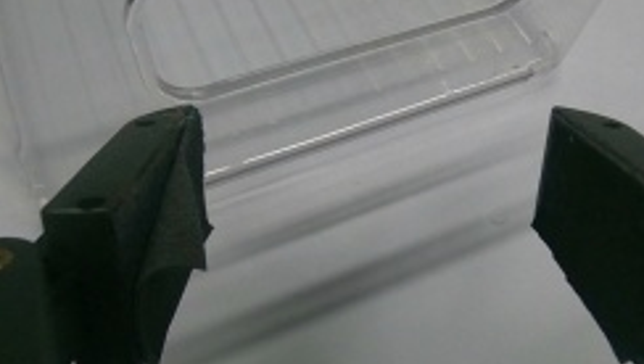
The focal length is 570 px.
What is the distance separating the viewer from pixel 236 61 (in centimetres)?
16.6

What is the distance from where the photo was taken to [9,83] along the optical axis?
0.10 metres

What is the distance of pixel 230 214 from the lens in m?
0.14

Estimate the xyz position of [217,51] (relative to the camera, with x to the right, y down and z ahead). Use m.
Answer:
(-0.030, -0.038, 0.167)

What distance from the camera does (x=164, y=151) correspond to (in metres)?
0.09

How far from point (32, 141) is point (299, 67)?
77mm

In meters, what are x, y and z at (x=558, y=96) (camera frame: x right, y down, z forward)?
(0.071, -0.026, 0.169)

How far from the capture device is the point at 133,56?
0.331ft

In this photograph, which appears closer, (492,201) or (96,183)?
(96,183)

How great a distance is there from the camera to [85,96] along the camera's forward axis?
107 millimetres

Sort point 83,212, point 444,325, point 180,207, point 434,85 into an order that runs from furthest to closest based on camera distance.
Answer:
point 434,85
point 444,325
point 180,207
point 83,212

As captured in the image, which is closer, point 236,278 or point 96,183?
point 96,183

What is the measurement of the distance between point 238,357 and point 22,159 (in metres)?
0.06

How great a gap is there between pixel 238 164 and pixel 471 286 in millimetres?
67

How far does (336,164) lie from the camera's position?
0.504 ft

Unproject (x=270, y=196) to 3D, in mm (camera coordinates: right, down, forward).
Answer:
(-13, 4, 148)

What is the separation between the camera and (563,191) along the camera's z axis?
9.8 centimetres

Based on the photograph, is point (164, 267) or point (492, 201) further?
point (492, 201)

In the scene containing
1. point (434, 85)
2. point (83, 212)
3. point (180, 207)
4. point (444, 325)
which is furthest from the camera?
point (434, 85)

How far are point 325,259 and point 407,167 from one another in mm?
35

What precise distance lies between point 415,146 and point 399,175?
0.01m

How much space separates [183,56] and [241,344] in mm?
84

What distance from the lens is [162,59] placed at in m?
0.17
